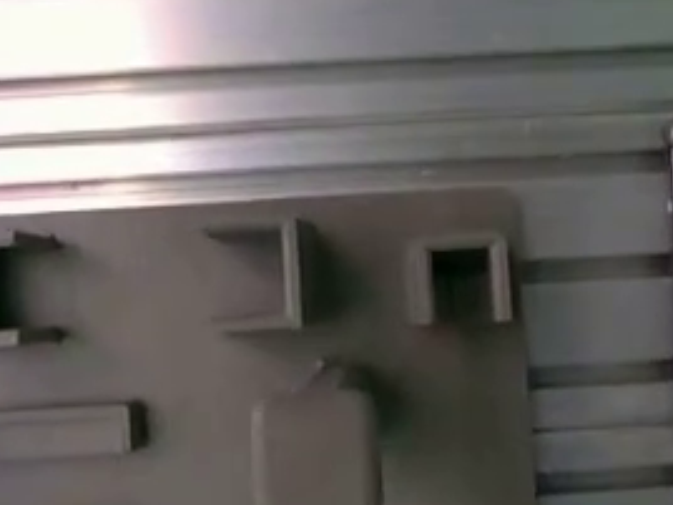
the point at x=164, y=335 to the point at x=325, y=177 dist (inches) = 3
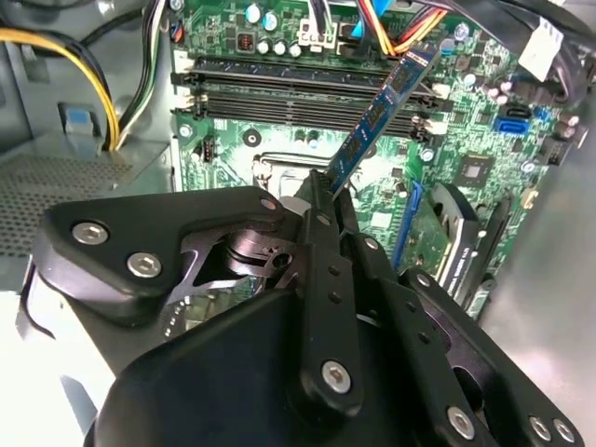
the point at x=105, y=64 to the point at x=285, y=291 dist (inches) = 8
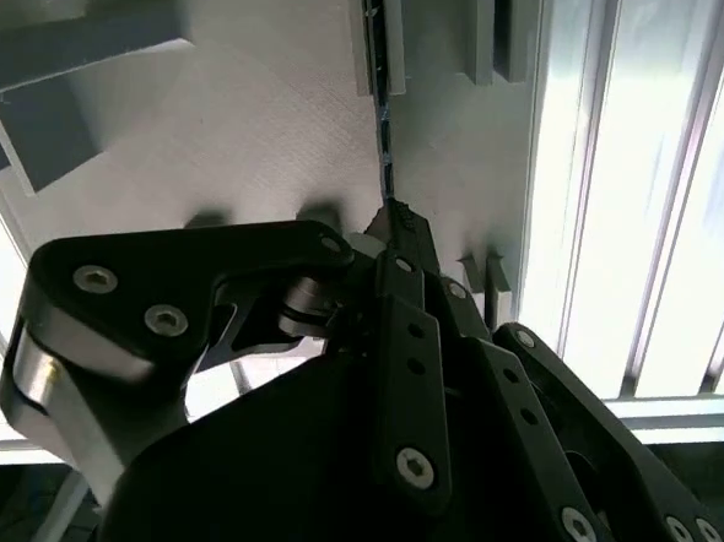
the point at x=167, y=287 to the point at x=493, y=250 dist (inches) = 6
